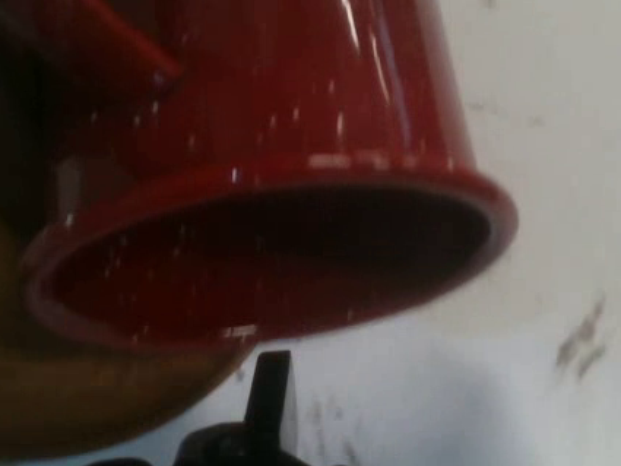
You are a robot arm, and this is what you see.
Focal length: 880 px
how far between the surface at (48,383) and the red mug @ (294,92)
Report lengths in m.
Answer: 0.136
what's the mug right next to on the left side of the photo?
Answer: it's next to a rounded brownish-yellow object.
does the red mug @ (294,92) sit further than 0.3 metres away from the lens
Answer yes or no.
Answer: no
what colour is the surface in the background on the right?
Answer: it's whitish with some dark marks.
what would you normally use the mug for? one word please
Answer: drinking
